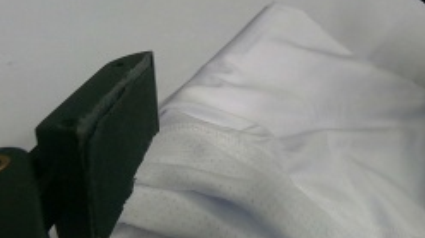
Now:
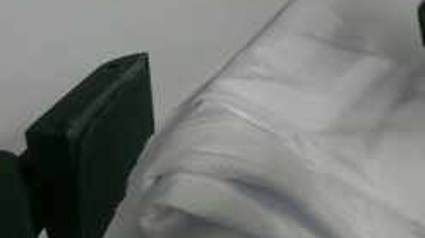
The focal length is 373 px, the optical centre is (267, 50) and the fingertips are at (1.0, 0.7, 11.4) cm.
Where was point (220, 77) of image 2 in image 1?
[188, 86]
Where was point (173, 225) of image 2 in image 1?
out of view
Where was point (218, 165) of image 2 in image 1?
[175, 176]
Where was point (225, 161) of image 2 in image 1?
[182, 173]
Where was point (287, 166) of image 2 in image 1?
[248, 175]
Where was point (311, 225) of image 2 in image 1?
[271, 236]
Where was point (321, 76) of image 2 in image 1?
[295, 81]
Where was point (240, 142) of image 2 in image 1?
[201, 152]
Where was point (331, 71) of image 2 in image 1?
[306, 76]
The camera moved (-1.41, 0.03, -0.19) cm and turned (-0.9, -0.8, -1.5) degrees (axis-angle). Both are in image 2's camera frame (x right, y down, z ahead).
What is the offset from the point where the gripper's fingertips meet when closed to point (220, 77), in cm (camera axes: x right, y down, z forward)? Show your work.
Match in image 1: (188, 86)
Lens distortion: small
With the camera's turn undone = (188, 86) rotated by (0.9, 0.8, 1.5) degrees = (193, 78)
Disparity in x = 193 - 220 = -27 px
Pixels from centre = 193 - 267 = -74 px
Depth = (focal length * move right - pixels from centre * move ahead) / disparity = (373 * (-1.41) - (-74) * (-0.19)) / (-27) = (-525.93 - 14.06) / (-27) = -539.99 / (-27) = 20.0 cm
Right of the camera = (x - centre x) * depth / focal length = (220 - 267) * 20.0 / 373 = -2.5 cm
Down from the camera = (y - centre y) * depth / focal length = (77 - 50) * 20.0 / 373 = 1.4 cm
From the fingertips = (right, down, depth) - fingertips = (-2.5, 1.4, 20.0) - (1.0, 0.7, 11.4) = (-3.5, 0.7, 8.6) cm
Between the fingers? no
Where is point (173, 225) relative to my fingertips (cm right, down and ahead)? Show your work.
Match in image 1: out of view, so can't triangulate
Depth by eye ~ 12.8 cm
Right of the camera = (x - centre x) * depth / focal length = (173 - 267) * 12.8 / 373 = -3.2 cm
Down from the camera = (y - centre y) * depth / focal length = (225 - 50) * 12.8 / 373 = 6.0 cm
From the fingertips = (right, down, depth) - fingertips = (-3.2, 6.0, 12.8) - (1.0, 0.7, 11.4) = (-4.2, 5.3, 1.4) cm
Between the fingers? no
